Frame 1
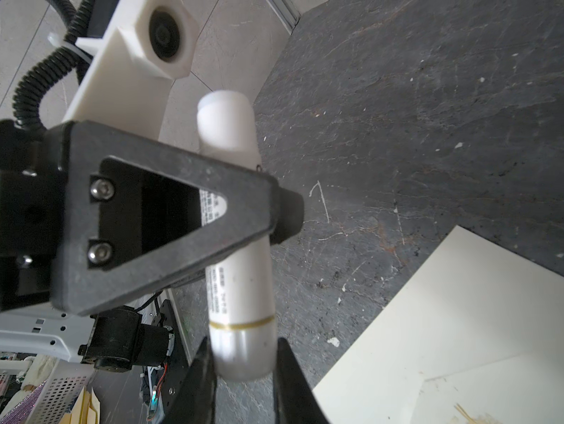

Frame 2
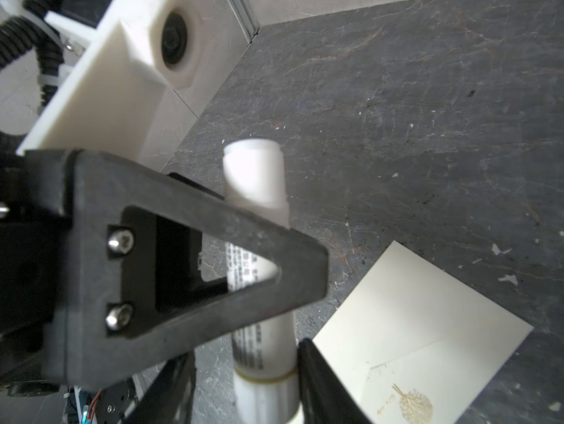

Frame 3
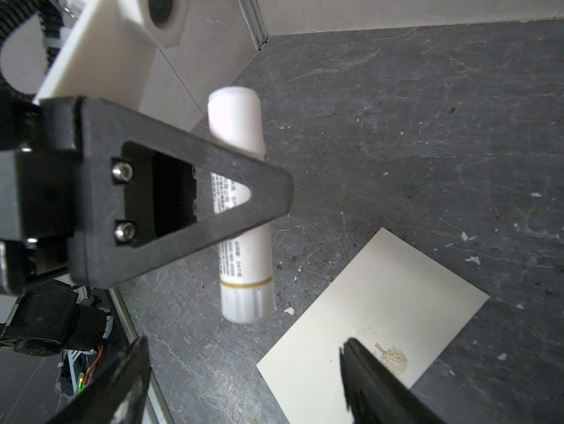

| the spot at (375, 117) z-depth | 407 millimeters. |
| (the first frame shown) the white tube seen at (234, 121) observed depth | 85 millimeters. |
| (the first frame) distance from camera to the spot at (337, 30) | 482 millimeters. |
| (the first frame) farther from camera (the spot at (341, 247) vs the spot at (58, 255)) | The spot at (341, 247). |
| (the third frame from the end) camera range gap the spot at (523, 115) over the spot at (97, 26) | 127 millimeters. |
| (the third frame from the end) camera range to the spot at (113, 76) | 103 millimeters. |
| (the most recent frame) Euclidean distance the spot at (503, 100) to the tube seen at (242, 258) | 414 millimeters. |
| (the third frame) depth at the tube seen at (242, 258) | 97 millimeters. |
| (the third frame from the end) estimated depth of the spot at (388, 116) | 322 millimeters. |
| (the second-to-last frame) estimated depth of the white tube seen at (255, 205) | 82 millimeters. |
